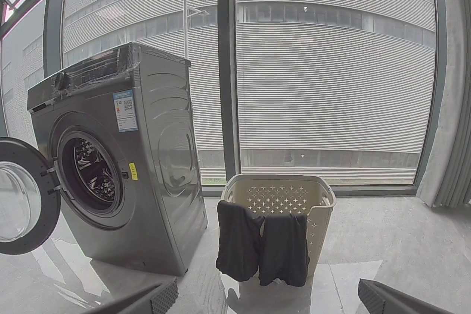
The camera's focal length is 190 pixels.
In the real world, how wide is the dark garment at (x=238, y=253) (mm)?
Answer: Approx. 135 millimetres.
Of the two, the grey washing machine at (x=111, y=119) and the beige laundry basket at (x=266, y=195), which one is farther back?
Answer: The beige laundry basket.
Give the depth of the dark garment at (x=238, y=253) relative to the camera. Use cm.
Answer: Approx. 58.2 centimetres.
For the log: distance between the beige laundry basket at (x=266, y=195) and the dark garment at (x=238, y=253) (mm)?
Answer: Approx. 317 millimetres.
